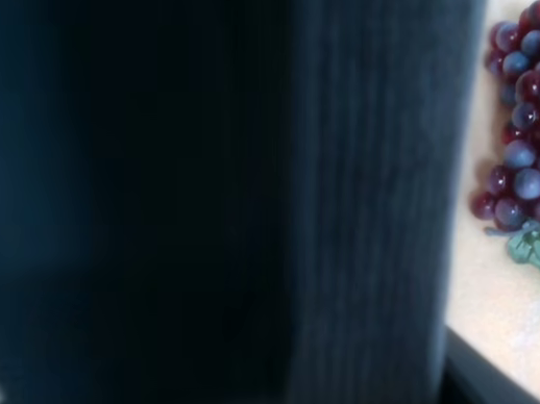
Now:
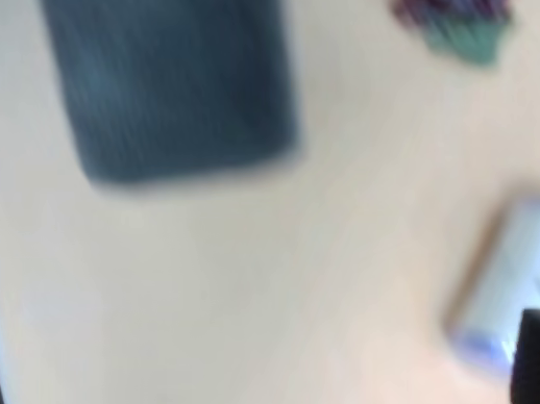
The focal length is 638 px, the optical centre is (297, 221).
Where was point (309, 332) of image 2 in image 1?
out of view
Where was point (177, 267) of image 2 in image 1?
out of view
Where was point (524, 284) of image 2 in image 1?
out of view
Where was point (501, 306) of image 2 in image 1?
out of view
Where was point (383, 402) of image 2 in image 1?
out of view
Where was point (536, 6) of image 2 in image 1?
out of view
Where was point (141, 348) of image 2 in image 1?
out of view
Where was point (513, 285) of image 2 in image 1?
out of view
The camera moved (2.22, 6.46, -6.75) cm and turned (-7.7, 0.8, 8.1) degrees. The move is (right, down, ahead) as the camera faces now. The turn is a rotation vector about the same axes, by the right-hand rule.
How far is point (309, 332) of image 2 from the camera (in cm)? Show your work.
In image 1: out of view, so can't triangulate
Depth ≈ 40.1 cm
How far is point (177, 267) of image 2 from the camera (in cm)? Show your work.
In image 1: out of view, so can't triangulate
Depth ≈ 39.2 cm
